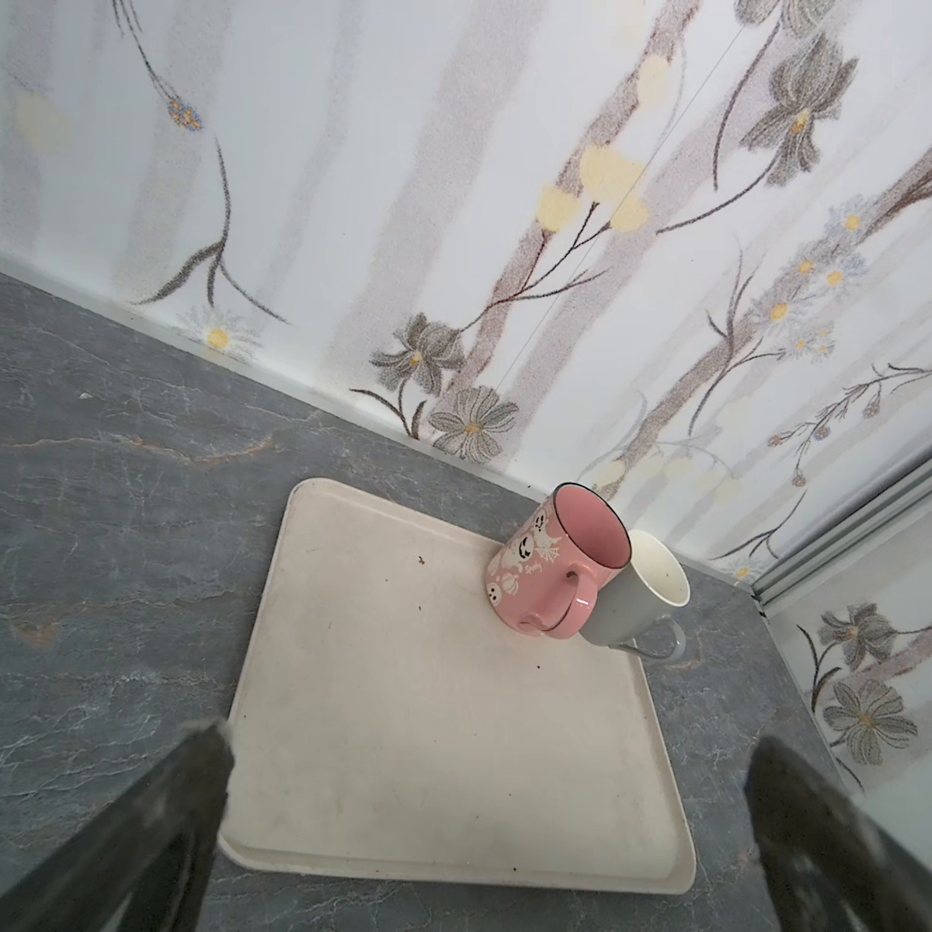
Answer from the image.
### Do you know how far the fingertips are from the mug at (565, 554)? Use centimeters. Digits only.
33.8

### Do you know how far the fingertips are from the handle at (679, 635)? Use centimeters. Digits only.
43.0

